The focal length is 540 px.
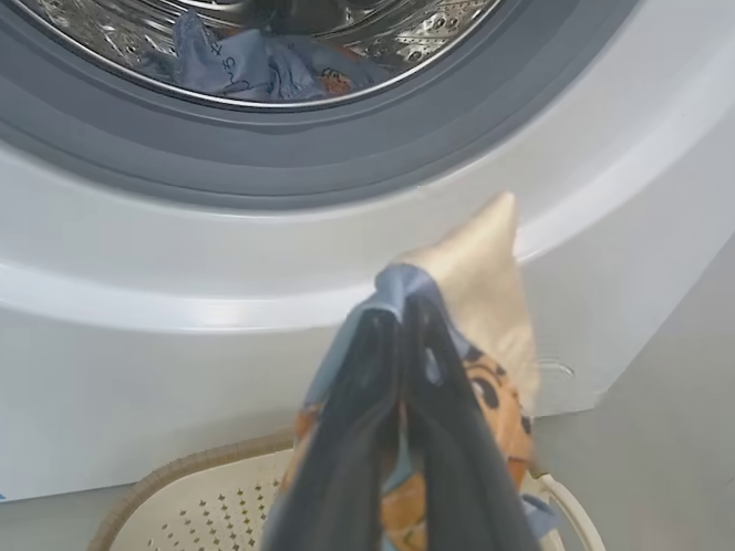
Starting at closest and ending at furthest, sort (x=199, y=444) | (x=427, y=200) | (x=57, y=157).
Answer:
(x=57, y=157)
(x=427, y=200)
(x=199, y=444)

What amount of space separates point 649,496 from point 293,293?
1.317ft

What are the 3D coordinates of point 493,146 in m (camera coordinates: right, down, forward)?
(0.066, -0.068, 0.279)

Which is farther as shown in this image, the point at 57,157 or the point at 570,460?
the point at 570,460

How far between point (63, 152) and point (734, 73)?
31.7 cm

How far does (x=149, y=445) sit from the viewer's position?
0.421m

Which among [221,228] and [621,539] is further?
[621,539]

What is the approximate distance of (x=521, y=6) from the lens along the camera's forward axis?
26.5 centimetres

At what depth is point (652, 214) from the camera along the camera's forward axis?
1.045 feet

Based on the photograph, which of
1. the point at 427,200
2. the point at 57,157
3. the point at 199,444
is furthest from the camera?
the point at 199,444

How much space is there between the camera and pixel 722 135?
275 mm

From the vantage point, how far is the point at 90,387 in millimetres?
341

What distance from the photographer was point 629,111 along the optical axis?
27.1 cm

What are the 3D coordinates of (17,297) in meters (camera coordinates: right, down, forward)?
(-0.167, 0.010, 0.272)

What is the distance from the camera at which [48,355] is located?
30.7 cm

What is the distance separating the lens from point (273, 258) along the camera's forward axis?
309 millimetres

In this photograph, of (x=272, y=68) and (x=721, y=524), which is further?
(x=721, y=524)

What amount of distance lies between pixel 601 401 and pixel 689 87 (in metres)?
0.380

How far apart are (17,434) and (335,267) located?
0.232 meters

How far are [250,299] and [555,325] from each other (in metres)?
0.221

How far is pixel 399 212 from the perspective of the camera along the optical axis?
30.2cm

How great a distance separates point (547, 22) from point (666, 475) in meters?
0.461

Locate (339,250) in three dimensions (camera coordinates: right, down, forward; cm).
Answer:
(-1.7, -1.5, 31.5)
